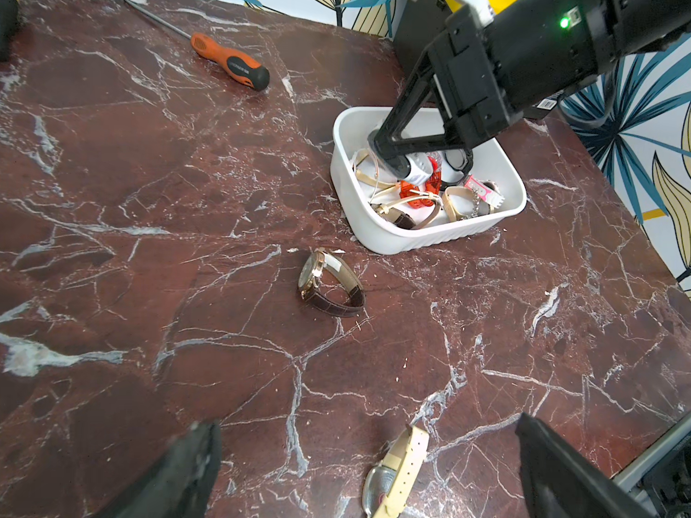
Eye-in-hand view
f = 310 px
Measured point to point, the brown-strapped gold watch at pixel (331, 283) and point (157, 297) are 5.9 in apart.
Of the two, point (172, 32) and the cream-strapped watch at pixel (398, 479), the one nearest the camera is the cream-strapped watch at pixel (398, 479).
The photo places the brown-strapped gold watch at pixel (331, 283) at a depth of 12.6 in.
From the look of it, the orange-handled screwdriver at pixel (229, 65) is 15.2 in from the camera.
